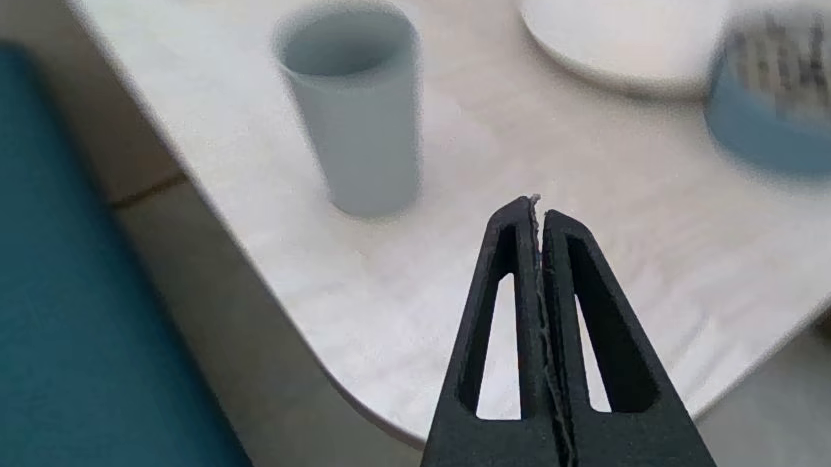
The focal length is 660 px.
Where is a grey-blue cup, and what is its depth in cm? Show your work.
Position in the image: (349, 39)
Endpoints: (331, 2), (407, 205)
Apparent span = √((407 - 331)² + (205 - 2)²) = 217 px
True span ≈ 12.6 cm
Depth = focal length × true span / apparent span = 660 × 12.6 / 217 = 38.3 cm
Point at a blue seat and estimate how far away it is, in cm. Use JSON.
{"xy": [43, 464], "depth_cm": 60.0}
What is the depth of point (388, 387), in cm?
33.7
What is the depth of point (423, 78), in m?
0.508
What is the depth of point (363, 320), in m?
0.363
